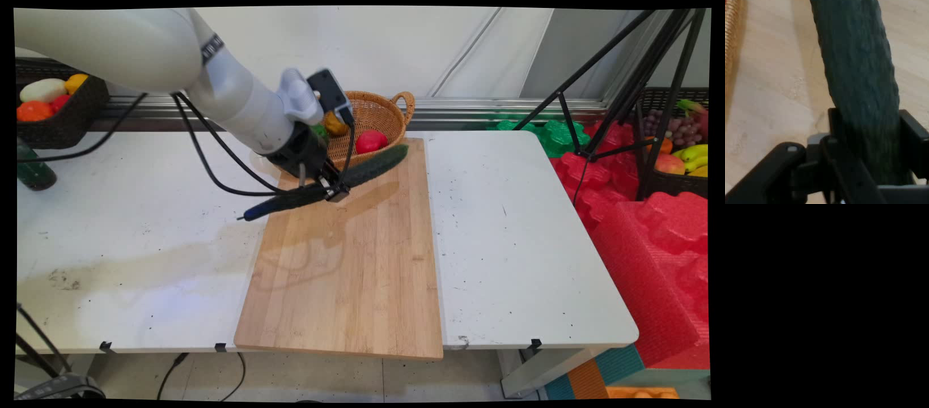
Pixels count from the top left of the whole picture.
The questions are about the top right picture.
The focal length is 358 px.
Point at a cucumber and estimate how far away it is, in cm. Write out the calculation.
Pixel: (851, 44)
Endpoints: (823, 60), (889, 45)
Size in pixels = √((889 - 823)² + (60 - 45)²) = 68 px
Real size ≈ 3.1 cm
Distance = focal length · real size / size in pixels = 358 · 3.1 / 68 = 16.3 cm
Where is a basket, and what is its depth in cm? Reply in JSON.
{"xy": [727, 73], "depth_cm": 30.6}
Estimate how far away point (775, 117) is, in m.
0.35
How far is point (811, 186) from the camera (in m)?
0.13
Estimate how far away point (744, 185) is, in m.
0.11
